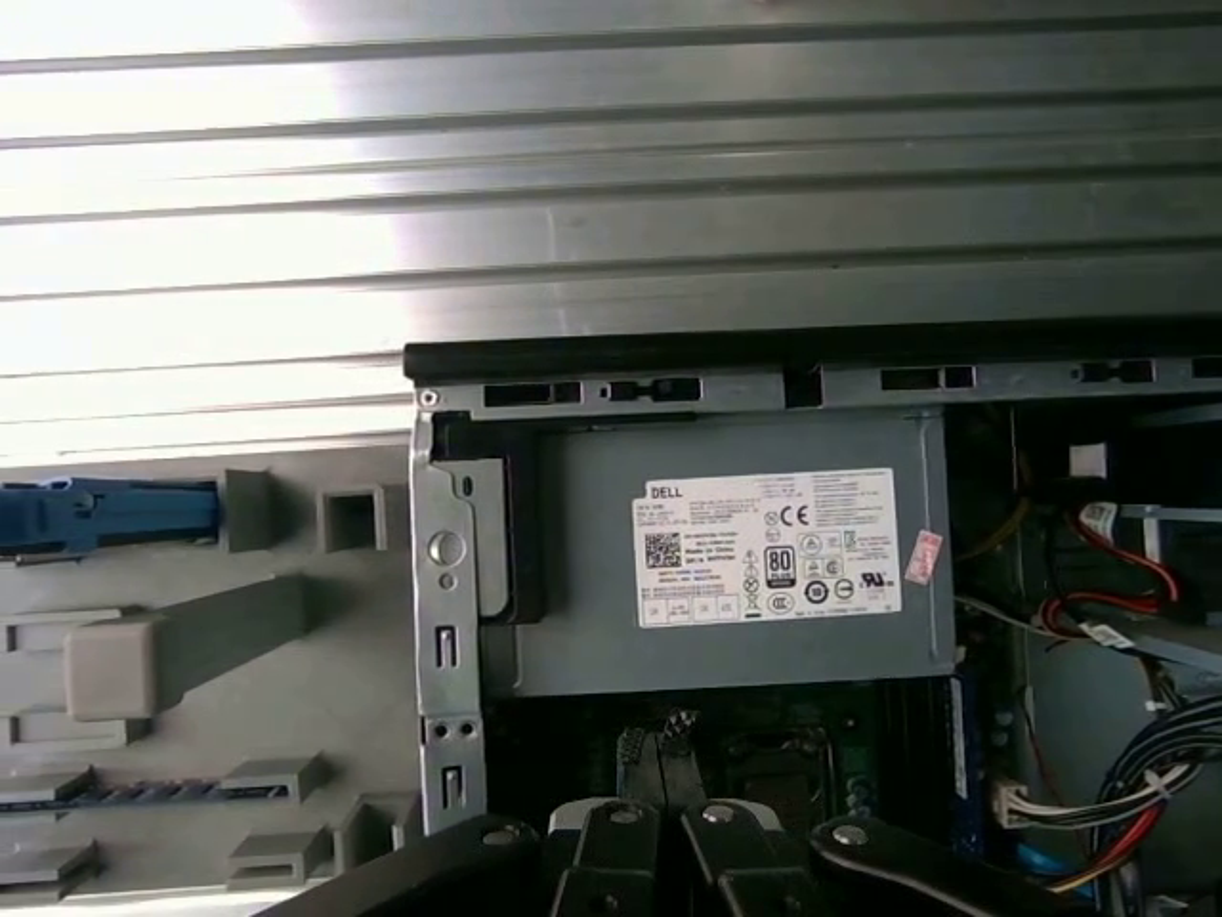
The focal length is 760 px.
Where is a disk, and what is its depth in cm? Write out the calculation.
Location: (105, 514)
Edges: (109, 480), (109, 545)
Size in the image = 545 - 480 = 65 px
Actual size ~ 2.2 cm
Distance from the camera = focal length * actual size / size in the image = 760 * 2.2 / 65 = 25.7 cm
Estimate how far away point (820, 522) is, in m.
0.22
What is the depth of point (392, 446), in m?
0.37
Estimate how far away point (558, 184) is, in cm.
37.7
